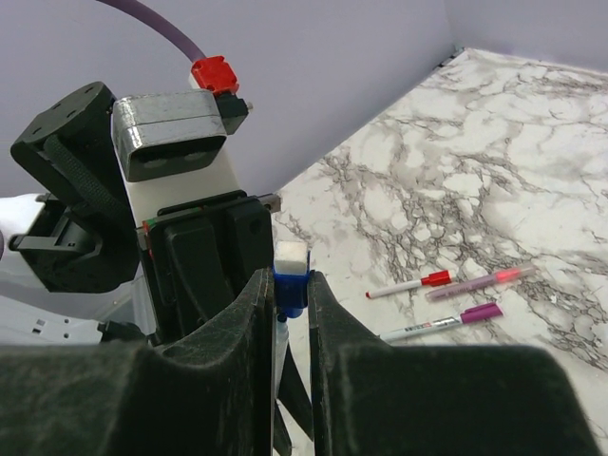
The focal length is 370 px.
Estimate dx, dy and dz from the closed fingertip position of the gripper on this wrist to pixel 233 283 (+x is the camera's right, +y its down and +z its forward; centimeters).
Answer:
(-3.3, 0.8, 4.8)

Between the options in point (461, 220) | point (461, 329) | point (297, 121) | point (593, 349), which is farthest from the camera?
point (297, 121)

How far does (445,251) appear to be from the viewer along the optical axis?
1.553 ft

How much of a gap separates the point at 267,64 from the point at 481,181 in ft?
1.311

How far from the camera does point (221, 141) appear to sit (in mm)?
164

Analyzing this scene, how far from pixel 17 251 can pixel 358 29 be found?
63.7cm

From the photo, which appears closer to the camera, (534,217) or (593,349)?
(593,349)

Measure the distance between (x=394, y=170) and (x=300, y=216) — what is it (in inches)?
6.89

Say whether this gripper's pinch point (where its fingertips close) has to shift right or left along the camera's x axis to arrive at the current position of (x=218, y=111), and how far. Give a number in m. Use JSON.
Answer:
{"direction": "left", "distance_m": 0.034}

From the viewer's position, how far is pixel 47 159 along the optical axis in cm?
21.1

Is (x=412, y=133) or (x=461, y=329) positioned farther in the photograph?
(x=412, y=133)

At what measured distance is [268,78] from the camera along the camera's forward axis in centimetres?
65.3

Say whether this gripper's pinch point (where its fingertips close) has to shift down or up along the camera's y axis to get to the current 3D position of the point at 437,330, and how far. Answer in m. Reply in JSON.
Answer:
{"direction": "down", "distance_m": 0.092}

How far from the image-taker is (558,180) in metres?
0.459

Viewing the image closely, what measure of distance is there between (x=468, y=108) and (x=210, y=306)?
0.588 meters

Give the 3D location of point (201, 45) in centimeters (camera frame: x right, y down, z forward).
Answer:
(-16.5, -29.2, 58.1)

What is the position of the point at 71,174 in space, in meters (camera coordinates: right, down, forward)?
(-0.131, -0.031, 0.205)

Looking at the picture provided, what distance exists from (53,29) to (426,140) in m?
0.565

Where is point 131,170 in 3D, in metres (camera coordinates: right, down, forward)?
(-0.076, -0.026, 0.160)

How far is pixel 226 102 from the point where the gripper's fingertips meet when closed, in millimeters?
88

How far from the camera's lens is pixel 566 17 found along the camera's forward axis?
536 millimetres

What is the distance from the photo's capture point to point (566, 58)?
57.5cm

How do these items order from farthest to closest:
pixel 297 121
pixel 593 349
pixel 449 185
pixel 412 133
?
pixel 297 121, pixel 412 133, pixel 449 185, pixel 593 349

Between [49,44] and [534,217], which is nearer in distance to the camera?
[534,217]

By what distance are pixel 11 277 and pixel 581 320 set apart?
0.501 meters

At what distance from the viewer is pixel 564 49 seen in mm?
570

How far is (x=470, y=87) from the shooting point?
2.117ft
